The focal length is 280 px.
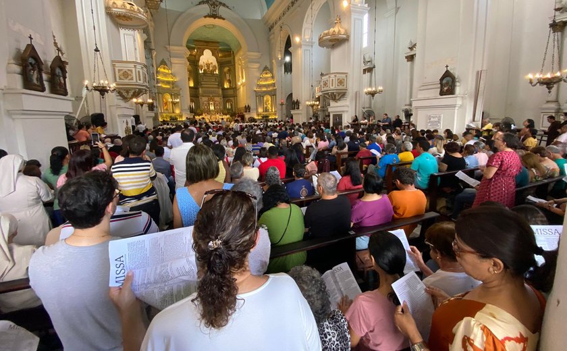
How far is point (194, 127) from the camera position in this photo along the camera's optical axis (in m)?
14.1

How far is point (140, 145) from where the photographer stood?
8.45 feet

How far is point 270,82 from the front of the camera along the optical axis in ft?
75.0

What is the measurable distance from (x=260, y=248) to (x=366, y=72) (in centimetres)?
1612

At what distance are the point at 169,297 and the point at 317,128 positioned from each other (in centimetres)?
1217

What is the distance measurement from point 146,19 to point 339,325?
33.0 feet

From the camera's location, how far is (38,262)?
114cm

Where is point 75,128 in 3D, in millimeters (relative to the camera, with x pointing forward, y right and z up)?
(6957, -5140, 1158)

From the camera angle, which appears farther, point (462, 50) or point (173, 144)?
point (462, 50)

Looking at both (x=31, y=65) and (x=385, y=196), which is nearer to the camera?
(x=385, y=196)

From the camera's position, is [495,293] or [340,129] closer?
[495,293]

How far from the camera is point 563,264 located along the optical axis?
79 centimetres

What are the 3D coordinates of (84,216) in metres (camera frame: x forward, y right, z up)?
(1.21, -0.86, -0.18)

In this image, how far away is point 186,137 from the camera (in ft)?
13.2

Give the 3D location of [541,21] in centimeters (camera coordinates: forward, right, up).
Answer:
(878, 802, 478)

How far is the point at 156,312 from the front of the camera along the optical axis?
1514 millimetres

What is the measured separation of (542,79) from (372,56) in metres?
9.41

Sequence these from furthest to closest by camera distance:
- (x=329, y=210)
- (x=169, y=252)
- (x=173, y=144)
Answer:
(x=173, y=144), (x=329, y=210), (x=169, y=252)

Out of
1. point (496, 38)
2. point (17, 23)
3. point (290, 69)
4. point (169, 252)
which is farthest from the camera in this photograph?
point (290, 69)

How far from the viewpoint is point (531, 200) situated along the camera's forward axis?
2.82 m

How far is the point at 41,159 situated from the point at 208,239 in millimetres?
4648

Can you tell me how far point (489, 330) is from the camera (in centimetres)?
85

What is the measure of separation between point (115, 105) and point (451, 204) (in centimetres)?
979
